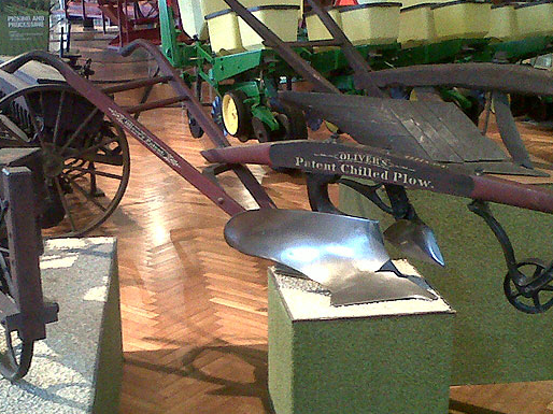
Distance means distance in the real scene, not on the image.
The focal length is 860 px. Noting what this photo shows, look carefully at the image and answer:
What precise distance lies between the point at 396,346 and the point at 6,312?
1008mm

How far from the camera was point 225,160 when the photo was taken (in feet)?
8.69

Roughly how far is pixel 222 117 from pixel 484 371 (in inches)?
135

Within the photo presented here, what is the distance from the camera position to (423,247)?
238 centimetres

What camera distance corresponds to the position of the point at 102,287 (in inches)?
103

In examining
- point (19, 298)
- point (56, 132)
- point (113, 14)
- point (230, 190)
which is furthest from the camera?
point (113, 14)

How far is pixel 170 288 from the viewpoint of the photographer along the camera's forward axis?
3.73m

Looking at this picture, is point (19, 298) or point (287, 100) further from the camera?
point (287, 100)

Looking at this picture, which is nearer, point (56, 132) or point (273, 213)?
point (273, 213)

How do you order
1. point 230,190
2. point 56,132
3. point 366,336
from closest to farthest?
point 366,336 → point 56,132 → point 230,190

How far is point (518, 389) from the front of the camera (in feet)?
9.40

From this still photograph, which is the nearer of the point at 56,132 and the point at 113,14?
the point at 56,132

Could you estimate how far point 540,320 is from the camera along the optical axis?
288cm

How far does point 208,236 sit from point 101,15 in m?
9.01

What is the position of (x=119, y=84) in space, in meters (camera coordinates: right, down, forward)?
(-0.65, -0.51, 3.60)

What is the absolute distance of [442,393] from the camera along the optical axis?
2358 millimetres

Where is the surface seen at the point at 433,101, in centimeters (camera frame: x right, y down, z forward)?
(47, -32, 259)

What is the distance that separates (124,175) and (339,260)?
210cm

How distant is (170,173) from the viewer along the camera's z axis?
5810mm

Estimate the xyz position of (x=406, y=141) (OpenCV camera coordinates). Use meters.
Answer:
(0.36, -0.18, 2.37)

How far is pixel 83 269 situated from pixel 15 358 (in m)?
0.79

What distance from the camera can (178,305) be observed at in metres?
3.55

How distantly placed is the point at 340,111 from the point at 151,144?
94 cm
